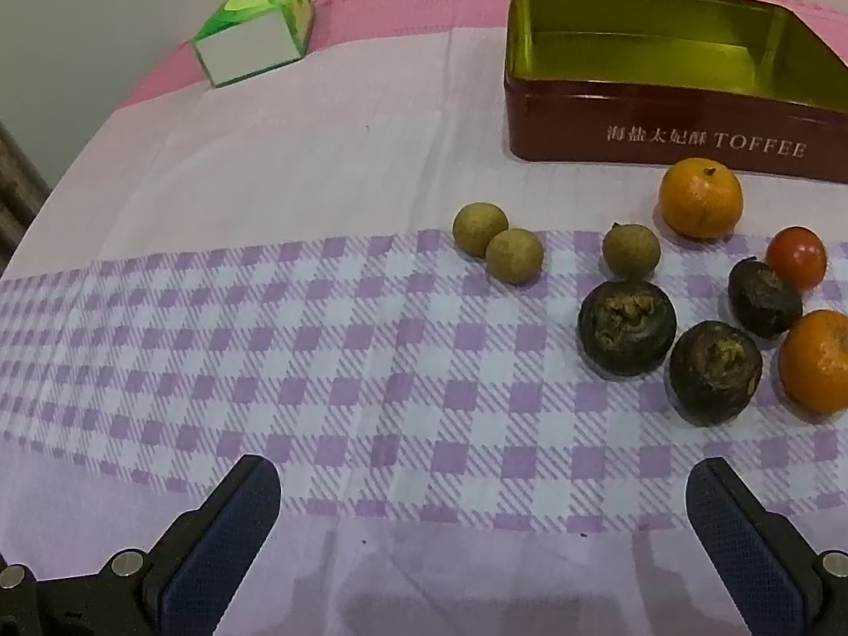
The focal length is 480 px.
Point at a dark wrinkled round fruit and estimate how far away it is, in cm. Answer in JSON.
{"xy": [626, 323], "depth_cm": 17.4}
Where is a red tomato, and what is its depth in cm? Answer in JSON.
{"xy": [795, 256], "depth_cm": 18.3}
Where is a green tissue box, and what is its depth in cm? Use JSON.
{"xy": [259, 29], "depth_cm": 34.1}
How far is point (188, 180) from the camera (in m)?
0.29
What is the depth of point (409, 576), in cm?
15.2
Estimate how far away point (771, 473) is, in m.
0.16
